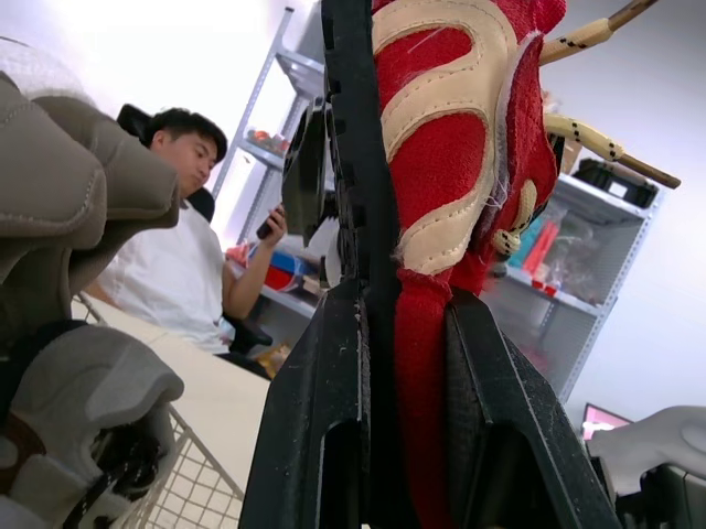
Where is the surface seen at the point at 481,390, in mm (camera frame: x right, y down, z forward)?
(18, 18, 60)

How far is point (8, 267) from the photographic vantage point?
14.9cm

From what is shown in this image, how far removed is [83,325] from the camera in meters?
0.188

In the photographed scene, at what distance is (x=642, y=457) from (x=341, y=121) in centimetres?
30.2

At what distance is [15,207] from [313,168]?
85 millimetres

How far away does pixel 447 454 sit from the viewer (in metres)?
0.070

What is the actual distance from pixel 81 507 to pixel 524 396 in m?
0.183

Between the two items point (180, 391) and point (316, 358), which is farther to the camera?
point (180, 391)

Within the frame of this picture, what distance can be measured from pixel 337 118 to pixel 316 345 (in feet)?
0.214

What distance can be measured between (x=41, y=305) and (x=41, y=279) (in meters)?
0.012

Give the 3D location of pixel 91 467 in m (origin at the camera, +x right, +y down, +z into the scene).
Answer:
(-0.104, 0.082, 0.168)

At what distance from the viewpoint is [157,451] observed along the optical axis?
7.66 inches

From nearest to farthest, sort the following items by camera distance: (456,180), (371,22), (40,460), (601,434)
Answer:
(456,180) < (371,22) < (40,460) < (601,434)

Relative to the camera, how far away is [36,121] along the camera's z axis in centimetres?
12.3

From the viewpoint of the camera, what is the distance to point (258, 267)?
124.8cm

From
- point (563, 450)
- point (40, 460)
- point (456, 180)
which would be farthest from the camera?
point (40, 460)

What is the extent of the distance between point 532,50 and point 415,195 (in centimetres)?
4.0

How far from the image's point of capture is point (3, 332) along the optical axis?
17.6 cm

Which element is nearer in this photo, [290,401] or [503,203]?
[290,401]

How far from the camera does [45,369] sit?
171 millimetres

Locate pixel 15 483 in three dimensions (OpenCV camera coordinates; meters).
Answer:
(-0.127, 0.084, 0.160)

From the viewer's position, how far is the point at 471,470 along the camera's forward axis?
0.061 metres

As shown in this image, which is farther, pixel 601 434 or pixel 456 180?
pixel 601 434
